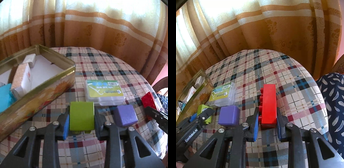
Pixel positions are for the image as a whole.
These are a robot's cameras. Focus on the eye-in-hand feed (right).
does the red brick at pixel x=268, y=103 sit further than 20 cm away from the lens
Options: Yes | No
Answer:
No
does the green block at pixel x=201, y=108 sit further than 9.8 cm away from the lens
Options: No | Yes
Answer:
Yes
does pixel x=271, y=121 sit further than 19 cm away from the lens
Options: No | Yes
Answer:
No
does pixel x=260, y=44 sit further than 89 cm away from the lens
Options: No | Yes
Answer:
No
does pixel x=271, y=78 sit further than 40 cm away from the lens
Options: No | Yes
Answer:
No
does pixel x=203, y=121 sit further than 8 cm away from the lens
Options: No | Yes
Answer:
Yes
